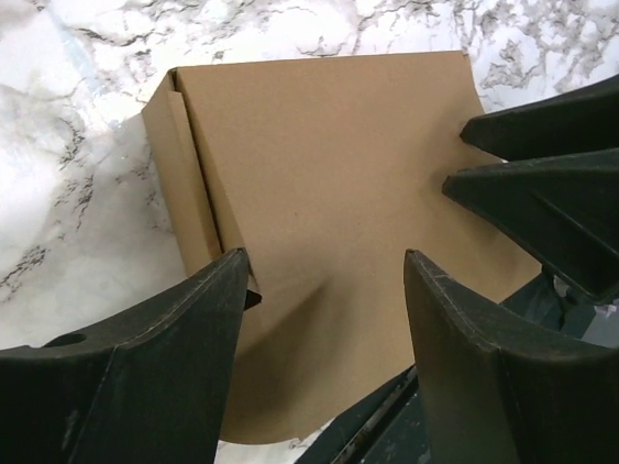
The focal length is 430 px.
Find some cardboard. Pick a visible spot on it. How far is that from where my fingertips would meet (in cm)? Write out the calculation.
Where the fingertips would meet: pixel (324, 259), depth: about 14.9 cm
Cardboard: pixel (316, 166), depth: about 17.7 cm
Ahead = object depth - fingertip depth = 17.7 - 14.9 = 2.8 cm
Right of the fingertips: about -0.5 cm
Down from the fingertips: about -3.5 cm
Straight-line distance = sqrt(ahead^2 + right^2 + down^2) = sqrt(2.8^2 + (-0.5)^2 + (-3.5)^2) = 4.5 cm
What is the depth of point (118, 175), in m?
0.194
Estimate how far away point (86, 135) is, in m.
0.187
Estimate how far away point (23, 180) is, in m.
0.174
